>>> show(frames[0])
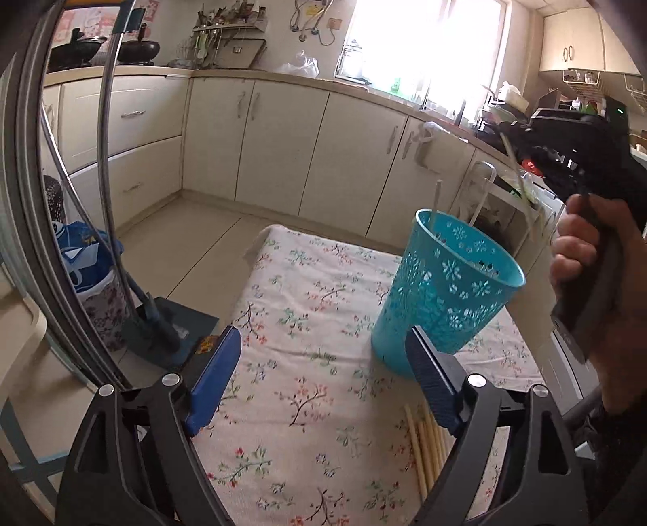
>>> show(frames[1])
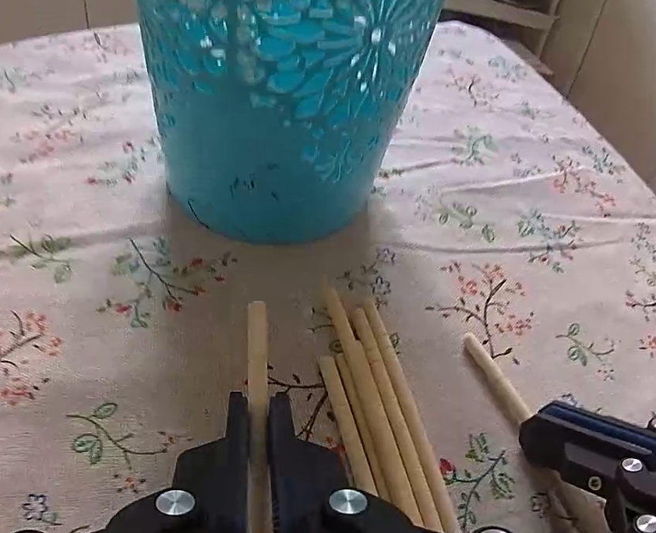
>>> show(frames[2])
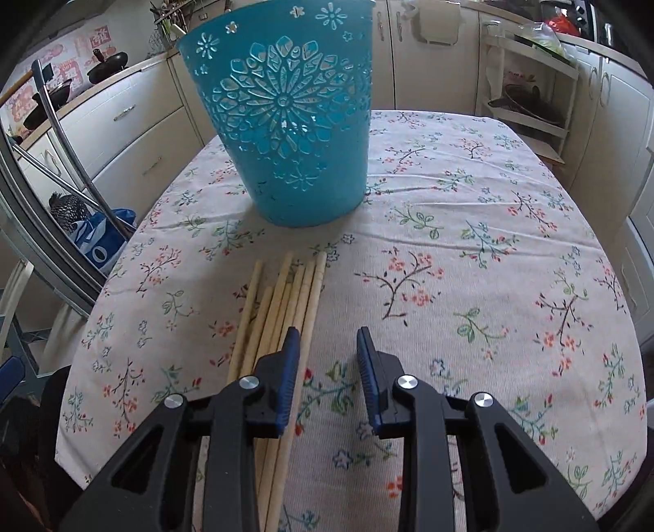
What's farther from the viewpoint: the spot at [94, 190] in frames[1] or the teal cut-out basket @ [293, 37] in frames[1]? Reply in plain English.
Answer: I'd go with the spot at [94, 190] in frames[1].
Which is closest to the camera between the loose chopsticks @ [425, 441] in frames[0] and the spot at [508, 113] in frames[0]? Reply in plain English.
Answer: Closer: the loose chopsticks @ [425, 441] in frames[0]
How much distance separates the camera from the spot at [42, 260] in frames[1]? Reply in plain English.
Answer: 17.7 centimetres from the camera.
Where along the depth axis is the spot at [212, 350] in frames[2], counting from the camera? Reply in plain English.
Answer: Roughly 13.8 centimetres.
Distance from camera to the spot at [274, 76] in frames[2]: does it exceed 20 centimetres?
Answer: no
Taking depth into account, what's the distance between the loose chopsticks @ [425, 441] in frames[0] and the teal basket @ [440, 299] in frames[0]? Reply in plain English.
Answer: It comes to 14.9 centimetres.
